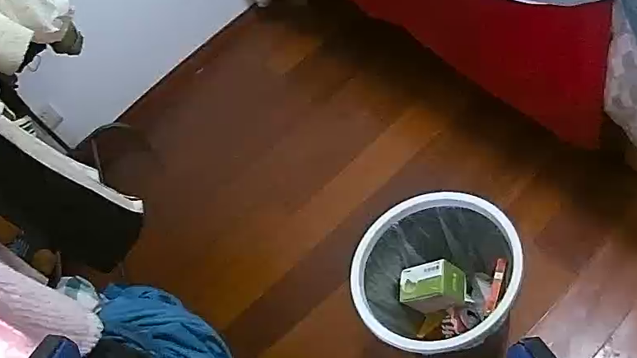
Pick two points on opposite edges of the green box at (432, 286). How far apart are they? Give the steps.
Physical size ≈ 11.3 cm
Opposite edges: (399, 295), (466, 278)
Apparent size = √((466 - 399)² + (295 - 278)²) = 69 px
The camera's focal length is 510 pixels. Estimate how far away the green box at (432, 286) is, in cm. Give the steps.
Depth = focal length × physical size / apparent size = 510 × 11.3 / 69 = 83.5 cm
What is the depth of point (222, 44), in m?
1.857
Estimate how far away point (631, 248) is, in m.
0.797
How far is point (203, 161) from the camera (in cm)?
149.7
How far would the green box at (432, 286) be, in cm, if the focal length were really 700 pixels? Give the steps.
Depth = focal length × physical size / apparent size = 700 × 11.3 / 69 = 114.6 cm
